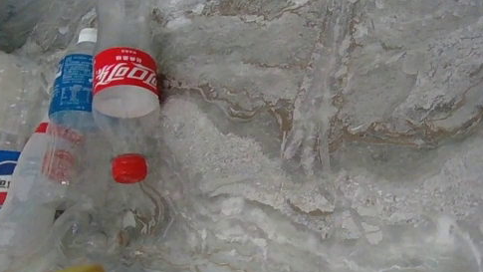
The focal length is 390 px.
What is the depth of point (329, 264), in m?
0.269
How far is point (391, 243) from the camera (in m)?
0.251
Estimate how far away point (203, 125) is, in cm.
37.0
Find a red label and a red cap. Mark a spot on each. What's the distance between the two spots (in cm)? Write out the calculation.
Red label: pixel (120, 65), depth ≈ 37.4 cm
Red cap: pixel (129, 168), depth ≈ 34.9 cm
Gap across the image ≈ 10.0 cm
Depth gap = 37.4 - 34.9 = 2.5 cm
Total distance = sqrt(gap across the image^2 + depth gap^2) = sqrt(10.0^2 + 2.5^2) = 10.3 cm
